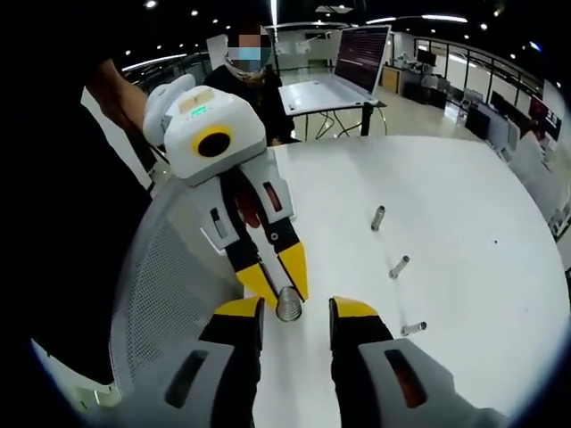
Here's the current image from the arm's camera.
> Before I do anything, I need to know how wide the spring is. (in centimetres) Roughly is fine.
2 cm.
